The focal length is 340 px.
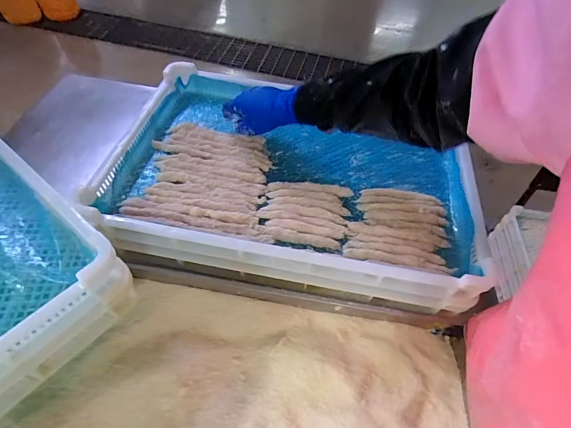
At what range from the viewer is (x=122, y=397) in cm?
45.4

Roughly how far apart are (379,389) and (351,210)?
265 mm

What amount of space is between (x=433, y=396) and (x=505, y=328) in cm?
21.7

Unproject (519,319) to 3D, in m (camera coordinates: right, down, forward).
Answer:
(0.191, 0.086, 0.270)

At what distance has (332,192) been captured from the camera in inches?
21.91

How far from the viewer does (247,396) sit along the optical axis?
492 mm

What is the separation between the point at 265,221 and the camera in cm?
52.2

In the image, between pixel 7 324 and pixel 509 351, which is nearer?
pixel 509 351

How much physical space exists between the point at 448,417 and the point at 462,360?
85mm

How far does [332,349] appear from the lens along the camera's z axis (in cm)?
49.3

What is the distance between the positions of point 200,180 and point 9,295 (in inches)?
11.06

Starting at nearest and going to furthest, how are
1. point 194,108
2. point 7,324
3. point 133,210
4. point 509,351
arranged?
point 509,351 < point 7,324 < point 133,210 < point 194,108

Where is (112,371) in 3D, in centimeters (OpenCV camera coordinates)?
(-23.8, 21.7, 47.8)

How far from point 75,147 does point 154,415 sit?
1.963 ft

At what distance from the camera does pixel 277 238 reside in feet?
1.650

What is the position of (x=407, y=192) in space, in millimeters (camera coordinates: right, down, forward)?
(205, -37, 565)

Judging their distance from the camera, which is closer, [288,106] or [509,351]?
[509,351]

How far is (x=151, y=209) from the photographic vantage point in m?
0.520

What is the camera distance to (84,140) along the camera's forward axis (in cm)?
79.6

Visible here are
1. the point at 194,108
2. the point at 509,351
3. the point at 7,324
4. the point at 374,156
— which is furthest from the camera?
the point at 194,108

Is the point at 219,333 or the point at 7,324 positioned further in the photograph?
the point at 219,333

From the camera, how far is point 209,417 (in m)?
0.472

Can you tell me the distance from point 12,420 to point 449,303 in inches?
23.33
